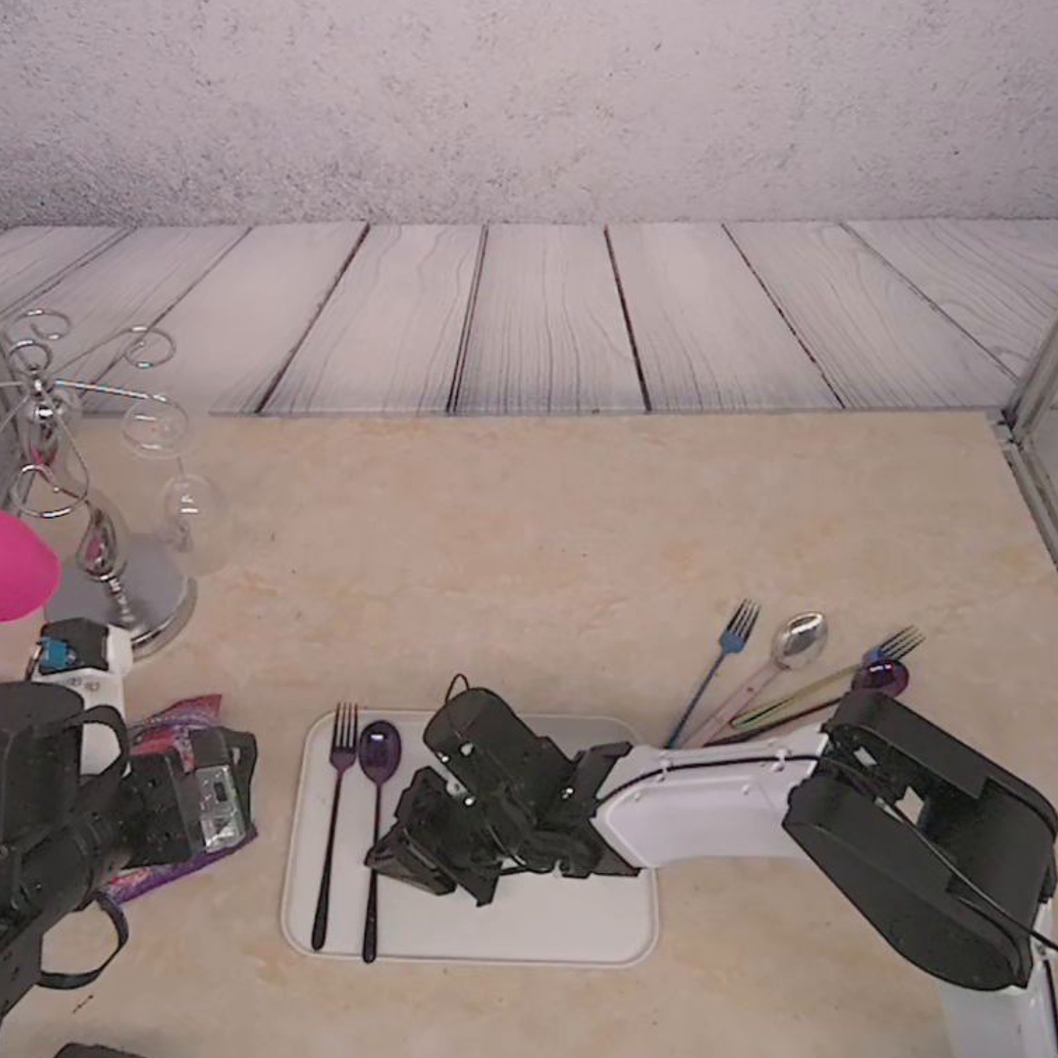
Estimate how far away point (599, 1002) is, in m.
0.826
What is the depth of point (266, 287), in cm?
113.2
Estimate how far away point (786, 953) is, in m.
0.851
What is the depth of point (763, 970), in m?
0.840
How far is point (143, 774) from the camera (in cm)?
59.8
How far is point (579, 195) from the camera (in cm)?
105.5
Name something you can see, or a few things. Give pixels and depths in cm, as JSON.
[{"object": "blue handled fork", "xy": [734, 634], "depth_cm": 104.7}, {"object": "purple Fox's candy bag", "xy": [163, 727], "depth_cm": 95.5}, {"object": "clear wine glass", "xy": [201, 529], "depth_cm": 95.9}, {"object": "chrome glass holder stand", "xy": [112, 502], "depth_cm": 99.5}, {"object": "pink handled silver spoon", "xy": [799, 641], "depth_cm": 101.7}]
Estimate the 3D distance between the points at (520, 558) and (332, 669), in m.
0.229
